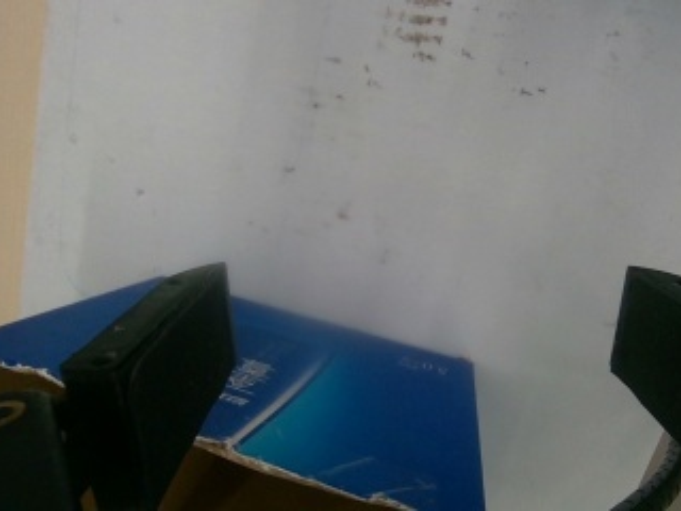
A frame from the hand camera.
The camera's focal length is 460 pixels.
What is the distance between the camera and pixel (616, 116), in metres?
Somewhere near 0.273 meters.
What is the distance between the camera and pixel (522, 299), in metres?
Somewhere near 0.307 meters.
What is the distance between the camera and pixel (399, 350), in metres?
Somewhere near 0.320 meters.
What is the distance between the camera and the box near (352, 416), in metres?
Somewhere near 0.233 meters.
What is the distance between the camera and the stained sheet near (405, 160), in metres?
Somewhere near 0.308 meters.
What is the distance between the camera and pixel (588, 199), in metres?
Somewhere near 0.286 meters.
